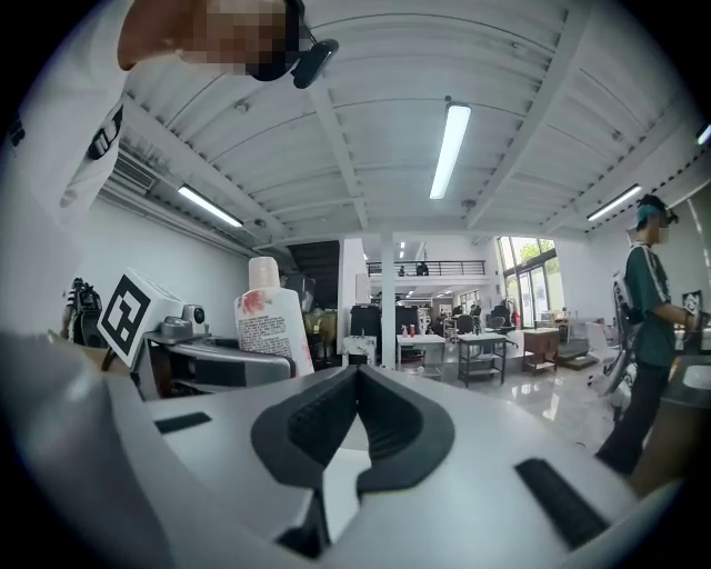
<question>Which lies at a shorter distance from the camera: the point at (234, 182) or the point at (231, 210)?</question>
<answer>the point at (234, 182)</answer>
<question>Depth estimate for the point at (408, 368), please.</question>
<answer>2.67 m</answer>
<question>farther from camera: the point at (344, 187) or the point at (471, 257)?</question>
<answer>the point at (471, 257)</answer>
<question>From the camera's point of view, is the point at (343, 302) more than 2 m away?</question>
<answer>yes</answer>
<question>What's the straight distance from the point at (408, 368) over to the point at (234, 182)?</question>
<answer>4.10 m</answer>
<question>If I'm looking through this camera, how far away is the point at (243, 206)?</question>
<answer>2.35 m</answer>
<question>How far apart are the point at (471, 257) and the point at (231, 210) in real space, point to point?</question>
<answer>6.34 m</answer>
